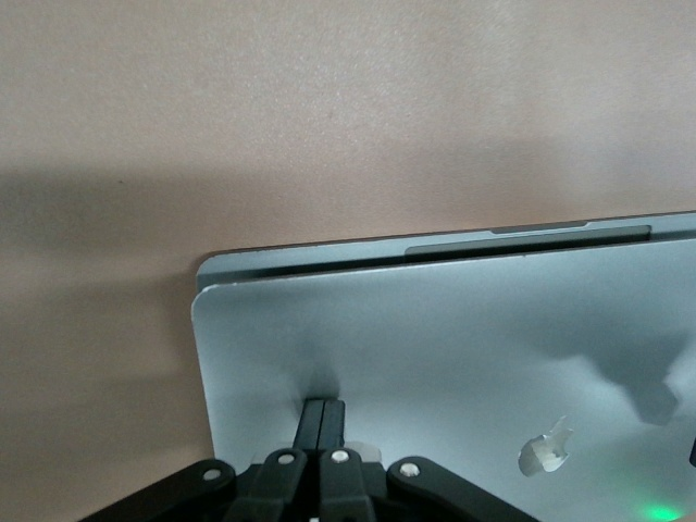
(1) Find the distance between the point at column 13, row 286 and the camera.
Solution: ~5.9 inches
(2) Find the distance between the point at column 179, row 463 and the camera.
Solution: ~7.4 inches
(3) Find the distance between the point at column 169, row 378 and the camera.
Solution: ~6.9 inches
